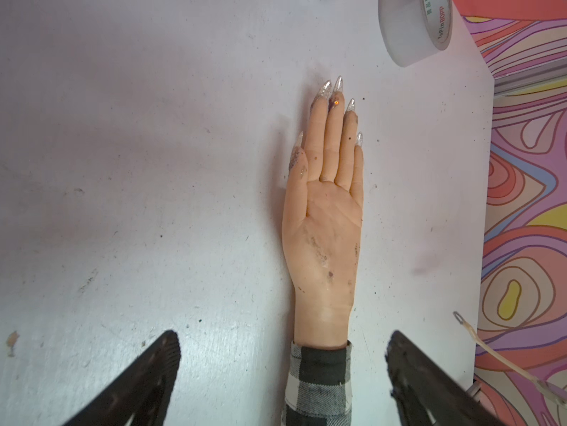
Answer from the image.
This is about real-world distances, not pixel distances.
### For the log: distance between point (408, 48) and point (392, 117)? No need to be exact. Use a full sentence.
The real-world distance between point (408, 48) and point (392, 117) is approximately 7 centimetres.

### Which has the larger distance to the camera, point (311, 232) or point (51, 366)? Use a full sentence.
Depth comparison of point (311, 232) and point (51, 366): the farther is point (311, 232).

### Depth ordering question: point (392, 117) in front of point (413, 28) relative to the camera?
no

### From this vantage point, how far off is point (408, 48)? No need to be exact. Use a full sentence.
Point (408, 48) sits 28 centimetres from the camera.

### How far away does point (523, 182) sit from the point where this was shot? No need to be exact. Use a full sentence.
The distance from the camera to point (523, 182) is 61 centimetres.

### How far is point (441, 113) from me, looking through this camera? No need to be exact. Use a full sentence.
The z-distance from the camera to point (441, 113) is 40 centimetres.

